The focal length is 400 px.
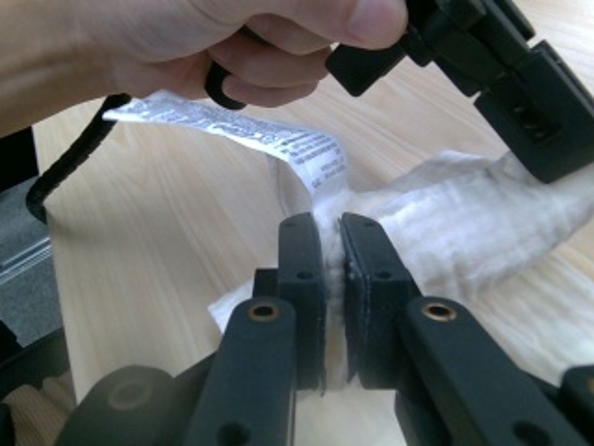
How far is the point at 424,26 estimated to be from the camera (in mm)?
119

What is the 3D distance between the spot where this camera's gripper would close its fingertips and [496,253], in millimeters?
76

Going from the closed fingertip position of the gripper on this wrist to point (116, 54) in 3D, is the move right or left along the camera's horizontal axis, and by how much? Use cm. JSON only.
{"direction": "left", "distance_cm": 7.9}

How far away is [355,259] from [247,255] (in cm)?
14.1

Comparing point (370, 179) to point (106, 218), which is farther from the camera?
point (106, 218)

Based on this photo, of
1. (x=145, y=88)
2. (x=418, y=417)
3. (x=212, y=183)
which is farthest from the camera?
(x=212, y=183)

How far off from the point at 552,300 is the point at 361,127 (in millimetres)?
157

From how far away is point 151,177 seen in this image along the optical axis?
289 millimetres

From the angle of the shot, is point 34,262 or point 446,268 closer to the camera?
point 446,268

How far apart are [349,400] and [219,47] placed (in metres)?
0.149

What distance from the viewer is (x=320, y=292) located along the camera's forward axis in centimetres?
7.8

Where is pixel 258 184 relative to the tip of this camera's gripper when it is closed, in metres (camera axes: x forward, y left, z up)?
(0.147, 0.031, 0.033)

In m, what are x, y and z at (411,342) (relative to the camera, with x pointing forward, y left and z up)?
(0.069, -0.019, -0.020)

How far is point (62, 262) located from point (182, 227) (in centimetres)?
8.2

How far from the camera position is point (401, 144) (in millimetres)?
256

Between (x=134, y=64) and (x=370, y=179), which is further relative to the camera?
(x=370, y=179)

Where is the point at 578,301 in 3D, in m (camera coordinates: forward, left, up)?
(0.169, -0.118, -0.033)

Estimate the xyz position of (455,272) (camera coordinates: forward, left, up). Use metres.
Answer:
(0.152, -0.059, -0.018)

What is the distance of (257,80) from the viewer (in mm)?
163

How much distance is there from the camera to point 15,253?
136.1 cm

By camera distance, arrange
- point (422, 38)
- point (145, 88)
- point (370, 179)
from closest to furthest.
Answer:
point (422, 38) → point (145, 88) → point (370, 179)

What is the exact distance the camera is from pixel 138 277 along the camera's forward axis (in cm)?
23.1

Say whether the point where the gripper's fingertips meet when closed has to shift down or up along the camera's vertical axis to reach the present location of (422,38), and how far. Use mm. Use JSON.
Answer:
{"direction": "up", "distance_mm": 64}

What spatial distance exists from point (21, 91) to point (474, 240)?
194 mm

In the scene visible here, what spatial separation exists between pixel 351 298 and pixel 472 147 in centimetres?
19.0

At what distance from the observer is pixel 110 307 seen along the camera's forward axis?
0.221 meters

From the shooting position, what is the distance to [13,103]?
171mm
